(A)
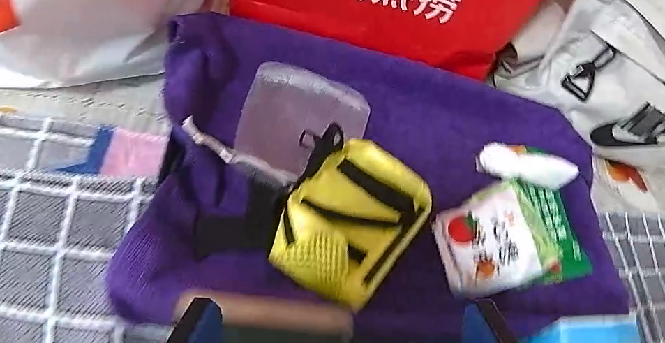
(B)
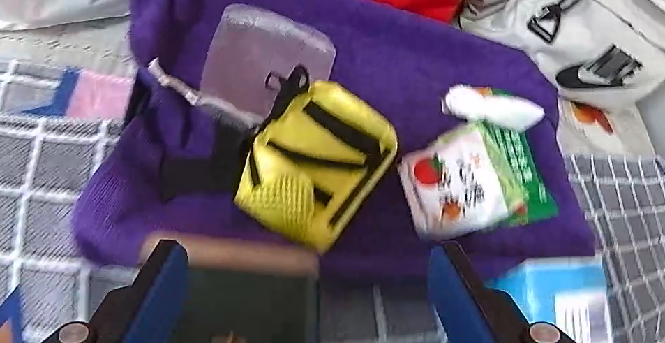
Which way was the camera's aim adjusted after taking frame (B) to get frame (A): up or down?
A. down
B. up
B. up

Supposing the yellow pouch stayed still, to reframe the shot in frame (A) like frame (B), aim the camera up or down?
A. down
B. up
A. down

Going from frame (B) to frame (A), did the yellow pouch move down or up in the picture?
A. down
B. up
A. down

